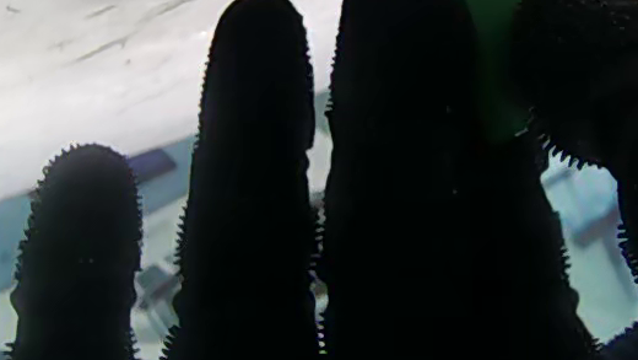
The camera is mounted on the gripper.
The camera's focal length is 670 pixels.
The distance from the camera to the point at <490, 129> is 9.6 centimeters.
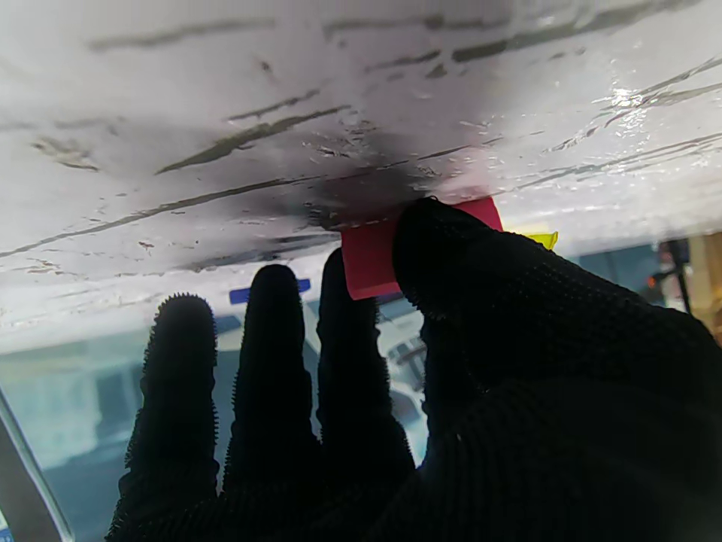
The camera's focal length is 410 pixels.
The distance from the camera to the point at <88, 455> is 50.0 centimeters.
